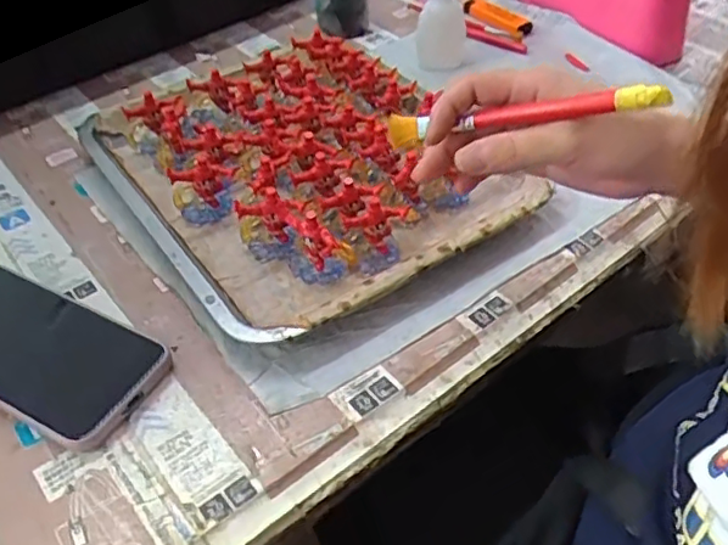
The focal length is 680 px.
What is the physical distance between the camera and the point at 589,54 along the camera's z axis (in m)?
0.645

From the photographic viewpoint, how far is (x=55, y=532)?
0.328m

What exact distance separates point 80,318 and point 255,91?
0.750ft

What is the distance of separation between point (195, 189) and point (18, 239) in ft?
0.431

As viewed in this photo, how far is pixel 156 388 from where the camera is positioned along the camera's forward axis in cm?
38.1

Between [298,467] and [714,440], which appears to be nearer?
[714,440]

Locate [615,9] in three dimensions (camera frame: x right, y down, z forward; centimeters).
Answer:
(23.6, -24.7, 63.7)

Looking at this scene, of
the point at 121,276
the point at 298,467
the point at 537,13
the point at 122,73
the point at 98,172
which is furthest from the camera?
the point at 537,13

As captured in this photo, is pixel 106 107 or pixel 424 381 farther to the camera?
pixel 106 107

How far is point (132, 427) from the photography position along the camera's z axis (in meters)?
0.367

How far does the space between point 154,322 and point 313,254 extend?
10.7 cm

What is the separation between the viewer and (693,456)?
29.9 centimetres

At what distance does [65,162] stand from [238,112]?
0.142m

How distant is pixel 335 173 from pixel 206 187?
89mm

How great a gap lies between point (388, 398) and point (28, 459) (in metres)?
0.193

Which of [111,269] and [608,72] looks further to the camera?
[608,72]

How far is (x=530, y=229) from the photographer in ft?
1.570

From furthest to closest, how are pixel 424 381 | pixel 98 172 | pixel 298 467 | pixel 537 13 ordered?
pixel 537 13, pixel 98 172, pixel 424 381, pixel 298 467

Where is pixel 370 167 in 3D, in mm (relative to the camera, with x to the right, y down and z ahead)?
(5, -75, 480)

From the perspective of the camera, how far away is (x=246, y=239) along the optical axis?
45.7 cm

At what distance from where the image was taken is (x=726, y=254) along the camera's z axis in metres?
0.227

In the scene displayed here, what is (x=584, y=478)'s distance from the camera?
41.1 cm

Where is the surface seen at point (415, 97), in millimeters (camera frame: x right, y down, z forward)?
(43, -145, 562)
